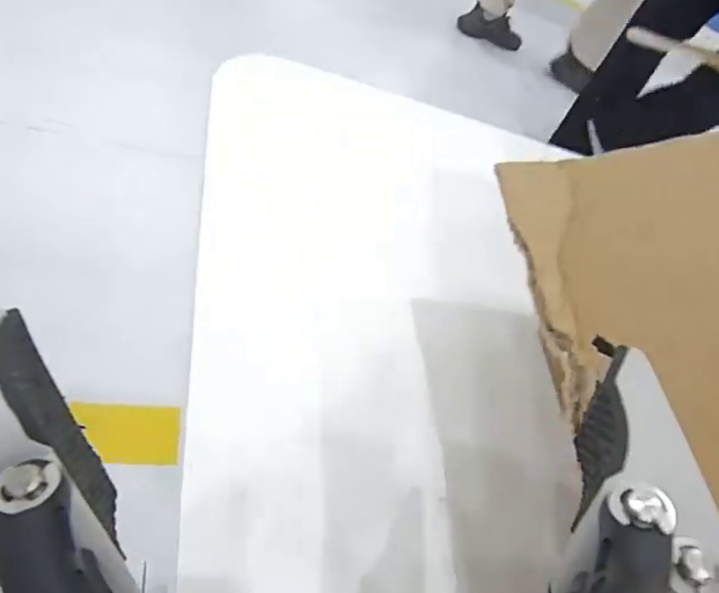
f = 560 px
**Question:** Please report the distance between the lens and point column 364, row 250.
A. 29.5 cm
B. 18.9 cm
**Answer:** A. 29.5 cm

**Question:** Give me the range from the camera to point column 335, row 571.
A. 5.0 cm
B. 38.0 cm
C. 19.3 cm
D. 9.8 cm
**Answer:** C. 19.3 cm

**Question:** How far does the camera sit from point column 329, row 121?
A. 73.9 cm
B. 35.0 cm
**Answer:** B. 35.0 cm

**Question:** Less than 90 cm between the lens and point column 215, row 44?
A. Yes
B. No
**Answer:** B. No

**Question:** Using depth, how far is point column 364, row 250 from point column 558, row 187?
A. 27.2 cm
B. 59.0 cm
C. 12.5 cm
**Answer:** C. 12.5 cm

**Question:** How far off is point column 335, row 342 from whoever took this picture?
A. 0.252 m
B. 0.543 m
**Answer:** A. 0.252 m

